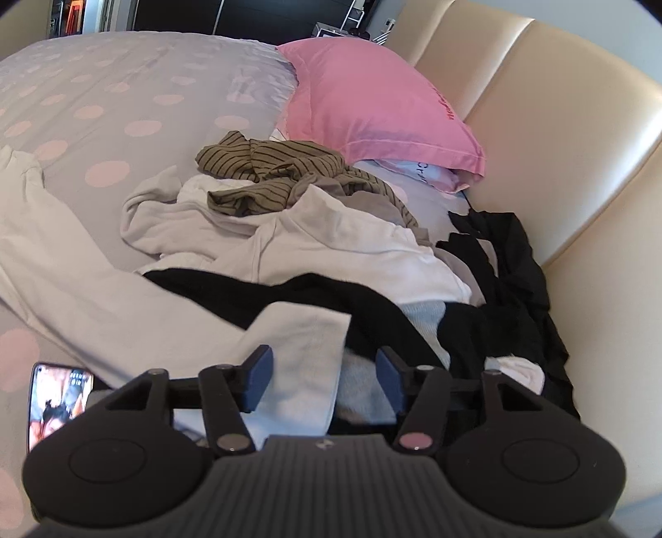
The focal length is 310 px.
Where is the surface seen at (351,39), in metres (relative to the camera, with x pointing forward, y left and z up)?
(0.733, -0.059, 0.720)

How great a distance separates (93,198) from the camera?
1.054 ft

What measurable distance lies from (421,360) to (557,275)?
0.419 m

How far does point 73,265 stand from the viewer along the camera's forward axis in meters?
0.261

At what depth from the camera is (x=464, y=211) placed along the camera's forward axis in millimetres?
664

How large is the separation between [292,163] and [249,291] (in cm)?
20.6

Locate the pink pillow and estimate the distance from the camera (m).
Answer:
(372, 104), 0.574 m

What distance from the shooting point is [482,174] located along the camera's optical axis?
0.644 meters

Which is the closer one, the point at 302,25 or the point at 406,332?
the point at 406,332

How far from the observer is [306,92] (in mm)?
637

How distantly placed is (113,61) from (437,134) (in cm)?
98.6

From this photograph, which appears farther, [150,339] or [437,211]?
[437,211]

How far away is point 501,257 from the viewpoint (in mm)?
494

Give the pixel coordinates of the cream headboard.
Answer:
(559, 166)

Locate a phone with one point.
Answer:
(56, 397)

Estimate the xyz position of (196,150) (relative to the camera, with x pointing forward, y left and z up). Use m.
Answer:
(0.459, 0.231, 0.217)

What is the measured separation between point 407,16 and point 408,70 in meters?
0.762

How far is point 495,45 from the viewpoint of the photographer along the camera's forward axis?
0.569 meters

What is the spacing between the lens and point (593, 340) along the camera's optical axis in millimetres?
358

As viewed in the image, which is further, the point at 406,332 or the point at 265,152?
the point at 265,152
